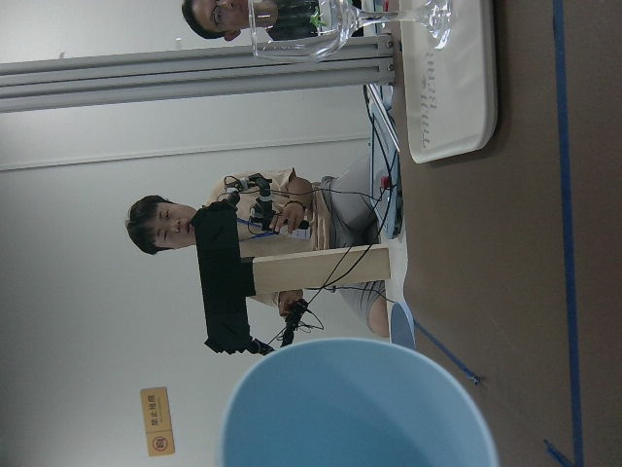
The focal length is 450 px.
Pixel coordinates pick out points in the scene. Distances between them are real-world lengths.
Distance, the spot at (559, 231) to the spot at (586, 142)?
6.4 centimeters.

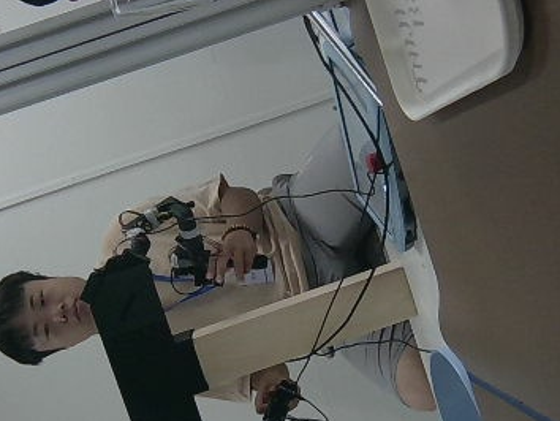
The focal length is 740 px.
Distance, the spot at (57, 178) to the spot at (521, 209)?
228.7 centimeters.

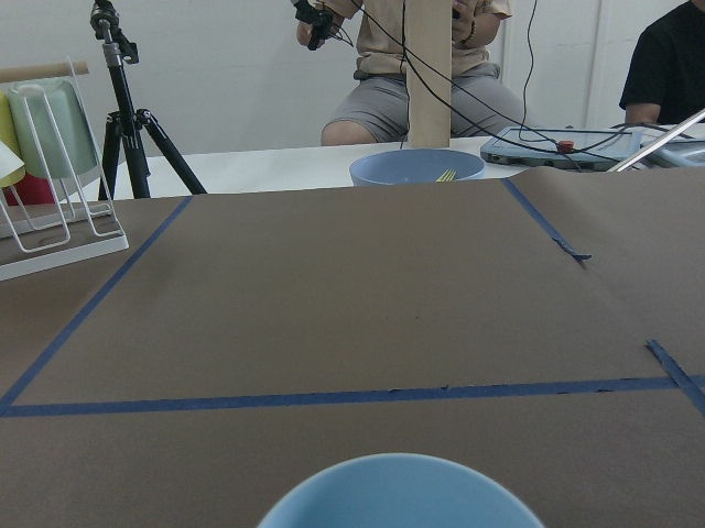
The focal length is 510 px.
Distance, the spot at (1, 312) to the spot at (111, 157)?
47.3 centimeters.

